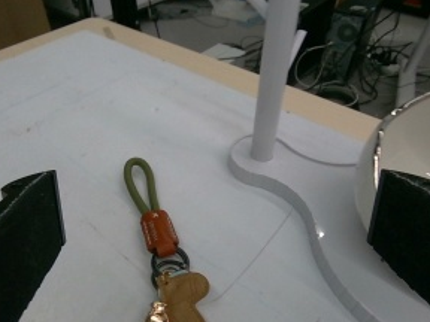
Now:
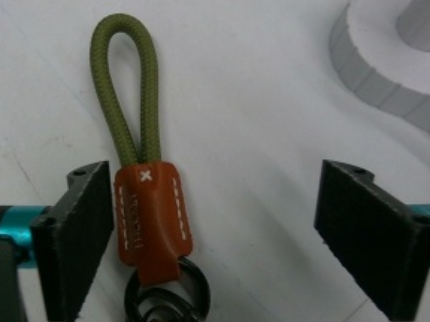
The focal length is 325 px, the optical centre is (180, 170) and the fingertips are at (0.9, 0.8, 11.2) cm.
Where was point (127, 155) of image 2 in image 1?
[145, 210]
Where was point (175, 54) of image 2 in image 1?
[160, 172]
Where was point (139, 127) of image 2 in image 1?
[148, 200]
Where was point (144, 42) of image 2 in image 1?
[146, 167]
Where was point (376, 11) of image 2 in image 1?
[242, 150]
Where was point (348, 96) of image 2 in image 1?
[238, 182]
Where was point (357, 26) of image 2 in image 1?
[235, 155]
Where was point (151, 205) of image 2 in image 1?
[159, 225]
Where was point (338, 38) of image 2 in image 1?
[229, 160]
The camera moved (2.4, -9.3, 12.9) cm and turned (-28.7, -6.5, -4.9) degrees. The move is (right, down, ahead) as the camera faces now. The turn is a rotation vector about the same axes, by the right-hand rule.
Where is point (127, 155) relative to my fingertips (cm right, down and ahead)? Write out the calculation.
Match in image 1: (145, 210)
Lens distortion: small
Without the rotation = (145, 210) rotated by (28.7, 6.5, 4.9) degrees = (186, 39)
Disparity in y = 39 − 155 = -116 px
Pixels from centre = 39 − 170 = -131 px
Depth = (focal length × move down − pixels from centre × move ahead) ÷ disparity = (325 × (-9.3) − (-131) × 12.9) ÷ (-116) = (-3022.5 − (-1689.9)) ÷ (-116) = -1332.6 ÷ (-116) = 11.5 cm
Right of the camera = (x − centre x) × depth ÷ focal length = (127 − 180) × 11.5 ÷ 325 = -1.9 cm
Down from the camera = (y − centre y) × depth ÷ focal length = (155 − 170) × 11.5 ÷ 325 = -0.5 cm
Offset = (right, down, depth) − fingertips = (-1.9, -0.5, 11.5) − (0.9, 0.8, 11.2) = (-2.8, -1.3, 0.3) cm
Between the fingers? maybe
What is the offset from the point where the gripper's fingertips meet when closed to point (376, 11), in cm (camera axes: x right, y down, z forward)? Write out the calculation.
Match in image 1: (242, 150)
Lens distortion: small
Without the rotation = (242, 150) rotated by (28.7, 6.5, 4.9) degrees = (307, -30)
Disparity in x = 307 − 376 = -69 px
Pixels from centre = 307 − 180 = 127 px
Depth = (focal length × move right − pixels from centre × move ahead) ÷ disparity = (325 × 2.4 − 127 × 12.9) ÷ (-69) = (780 − 1638.3) ÷ (-69) = -858.3 ÷ (-69) = 12.4 cm
Right of the camera ≈ 7.6 cm
Down from the camera ≈ -6.2 cm
Offset = (right, down, depth) − fingertips = (7.6, -6.2, 12.4) − (0.9, 0.8, 11.2) = (6.7, -7.0, 1.2) cm
Between the fingers? no
